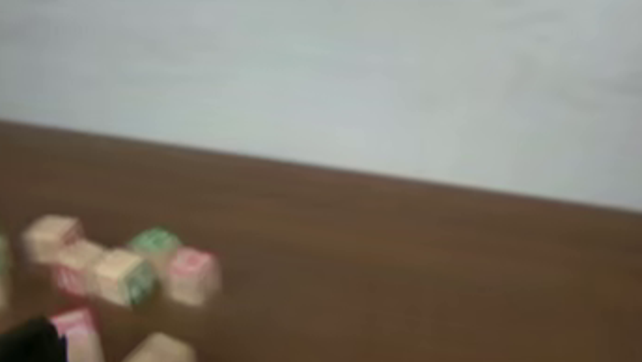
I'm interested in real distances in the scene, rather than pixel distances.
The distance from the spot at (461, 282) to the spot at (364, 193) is 168 mm.
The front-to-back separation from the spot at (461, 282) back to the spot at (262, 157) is 198 mm.
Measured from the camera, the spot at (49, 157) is 727 mm away.
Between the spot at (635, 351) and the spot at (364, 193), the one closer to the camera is the spot at (635, 351).
